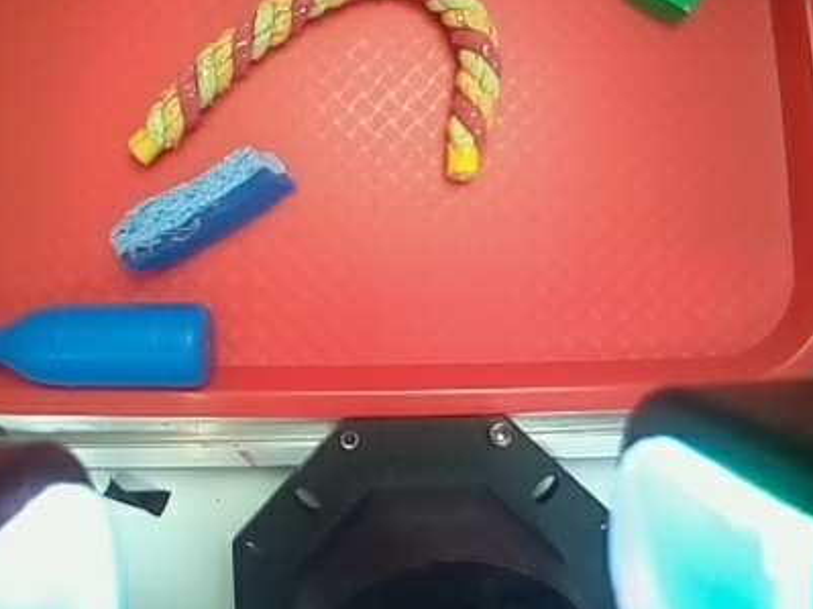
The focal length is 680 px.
| physical length of the blue sponge | 71 millimeters |
